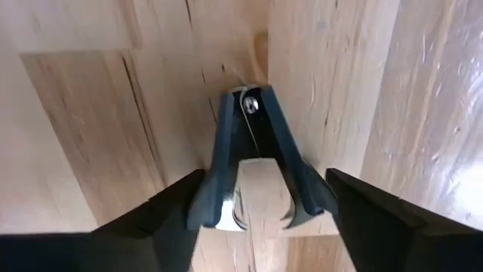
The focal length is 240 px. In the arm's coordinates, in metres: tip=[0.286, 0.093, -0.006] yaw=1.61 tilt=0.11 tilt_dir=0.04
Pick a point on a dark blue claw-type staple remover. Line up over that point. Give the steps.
Dark blue claw-type staple remover: pixel (246, 137)
Going straight down, the gripper lands at: (268, 177)
Offset right in the picture ~ -0.010 m
Offset up in the picture ~ 0.026 m
Picture right, in the arm's axes = (cos(yaw), sin(yaw)) = (cos(1.61), sin(1.61)) = (-0.039, 0.999)
Picture up, in the arm's axes = (-sin(yaw), cos(yaw)) = (-0.999, -0.039)
Move = offset right * picture right + offset up * picture up = -0.010 * (-0.039, 0.999) + 0.026 * (-0.999, -0.039) = (-0.026, -0.011) m
Target = tip + move = (0.286, 0.093) + (-0.026, -0.011) = (0.260, 0.082) m
Distance to move = sqrt((-0.026)**2 + (-0.011)**2) = 0.028 m
Already lined up (within 0.02 m)? 0.028 >= 0.02, so no
